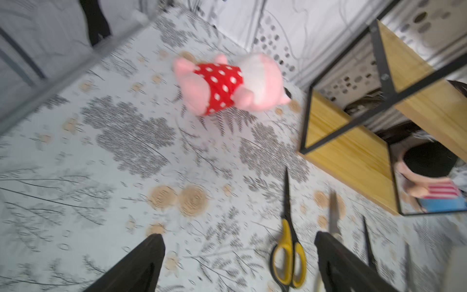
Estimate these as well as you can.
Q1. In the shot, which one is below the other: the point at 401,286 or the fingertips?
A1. the point at 401,286

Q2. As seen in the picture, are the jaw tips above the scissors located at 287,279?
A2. yes

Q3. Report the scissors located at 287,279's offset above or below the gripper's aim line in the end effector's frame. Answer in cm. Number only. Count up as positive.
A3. -16.2

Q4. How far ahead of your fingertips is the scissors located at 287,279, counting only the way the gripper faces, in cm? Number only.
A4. 6.1

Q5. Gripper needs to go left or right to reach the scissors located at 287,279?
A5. right

